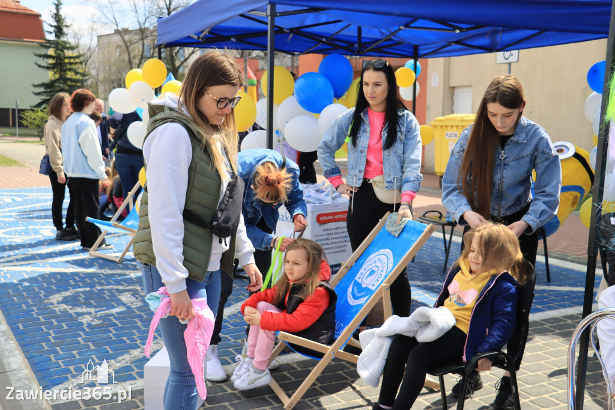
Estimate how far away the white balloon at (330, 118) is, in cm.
524.6
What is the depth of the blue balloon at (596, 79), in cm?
565.6
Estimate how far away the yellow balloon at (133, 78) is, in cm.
725.0
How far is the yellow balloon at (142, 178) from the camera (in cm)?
641.4
